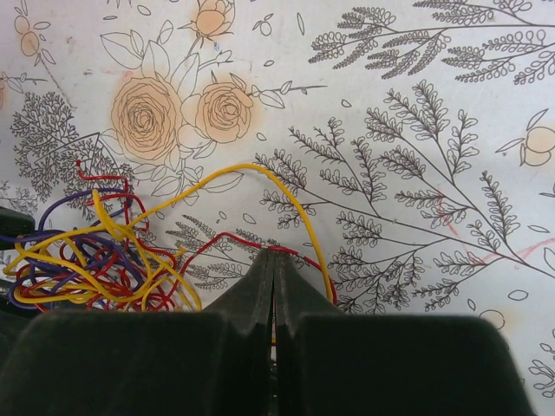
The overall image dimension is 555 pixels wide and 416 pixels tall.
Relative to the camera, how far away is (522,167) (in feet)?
0.392

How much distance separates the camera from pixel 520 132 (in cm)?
11.8

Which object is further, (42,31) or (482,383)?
(42,31)

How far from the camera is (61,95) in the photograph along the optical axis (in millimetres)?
173

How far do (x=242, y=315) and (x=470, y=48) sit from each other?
117 millimetres

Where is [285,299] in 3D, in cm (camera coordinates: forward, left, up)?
(8.7, -0.2, -2.2)

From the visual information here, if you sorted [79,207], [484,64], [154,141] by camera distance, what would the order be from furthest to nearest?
[79,207] → [154,141] → [484,64]

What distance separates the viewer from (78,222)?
186 mm

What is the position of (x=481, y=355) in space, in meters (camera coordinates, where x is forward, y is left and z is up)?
(0.031, -0.019, -0.013)

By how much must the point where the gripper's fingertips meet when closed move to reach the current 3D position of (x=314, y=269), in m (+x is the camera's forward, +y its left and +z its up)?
(0.001, -0.017, -0.006)

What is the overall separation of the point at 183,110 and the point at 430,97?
104mm

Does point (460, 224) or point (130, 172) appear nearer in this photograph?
point (460, 224)

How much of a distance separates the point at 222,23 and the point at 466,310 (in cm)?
15.4

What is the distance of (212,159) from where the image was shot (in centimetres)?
15.5

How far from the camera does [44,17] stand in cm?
16.8

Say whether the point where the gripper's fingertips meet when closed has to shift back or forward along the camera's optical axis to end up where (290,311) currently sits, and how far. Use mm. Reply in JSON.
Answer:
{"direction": "back", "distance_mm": 70}

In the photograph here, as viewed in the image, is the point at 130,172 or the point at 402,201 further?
the point at 130,172

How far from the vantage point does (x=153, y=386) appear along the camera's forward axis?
29 millimetres

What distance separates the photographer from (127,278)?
0.178 metres

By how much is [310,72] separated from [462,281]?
0.334 ft

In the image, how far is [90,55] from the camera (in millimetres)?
164

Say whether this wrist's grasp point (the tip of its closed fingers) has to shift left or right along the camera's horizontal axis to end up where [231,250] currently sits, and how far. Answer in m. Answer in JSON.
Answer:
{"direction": "left", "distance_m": 0.020}

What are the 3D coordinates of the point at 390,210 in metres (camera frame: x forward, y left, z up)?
(0.136, -0.045, 0.001)

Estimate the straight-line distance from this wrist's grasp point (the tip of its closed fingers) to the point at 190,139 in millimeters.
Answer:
66

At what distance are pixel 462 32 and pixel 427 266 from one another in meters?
0.086

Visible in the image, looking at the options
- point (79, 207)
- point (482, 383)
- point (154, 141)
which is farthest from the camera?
point (79, 207)
